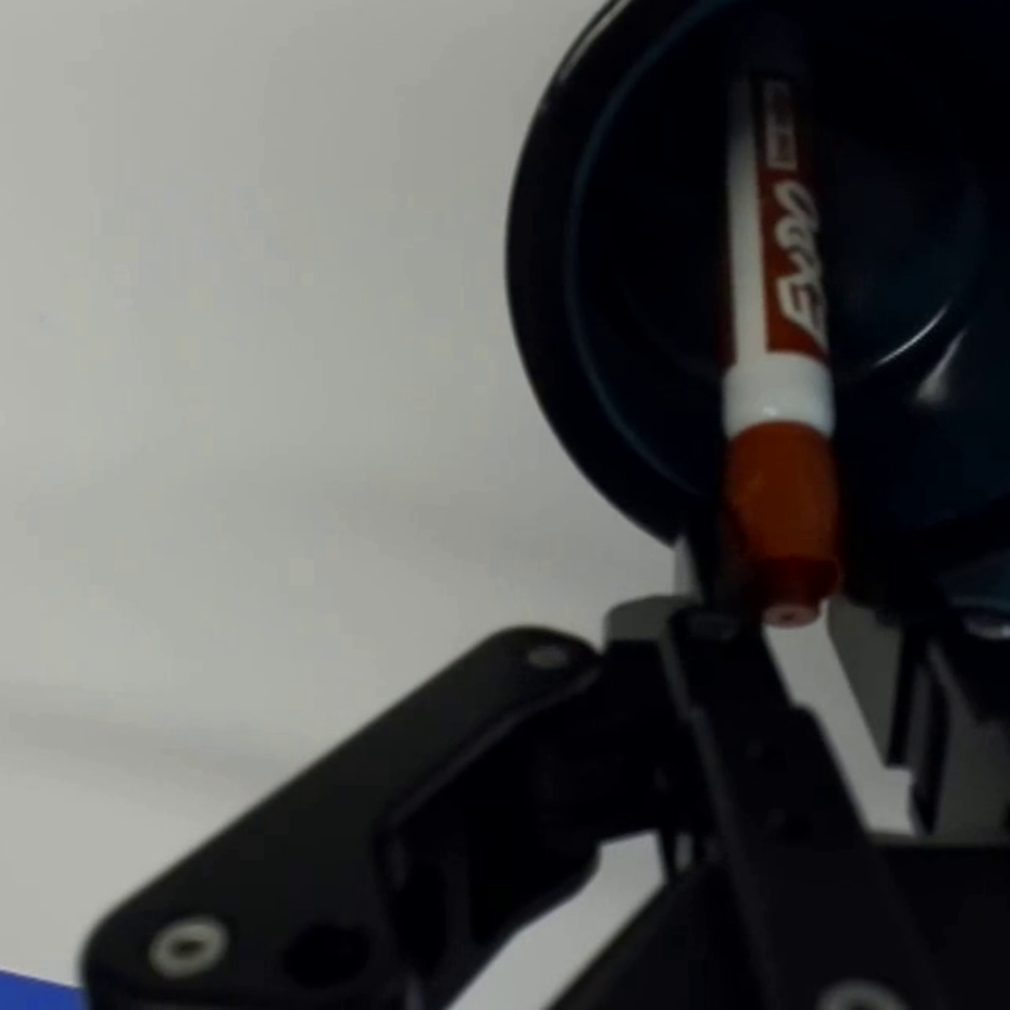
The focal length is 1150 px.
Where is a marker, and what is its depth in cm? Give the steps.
Position in the image: (782, 497)
Endpoints: (725, 330), (825, 325)
Apparent span = √((825 - 725)² + (330 - 325)²) = 100 px
Physical span ≈ 1.5 cm
Distance from the camera = focal length × physical span / apparent span = 1150 × 1.5 / 100 = 17.2 cm
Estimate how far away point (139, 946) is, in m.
0.082
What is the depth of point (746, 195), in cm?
18.4
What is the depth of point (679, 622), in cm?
13.0
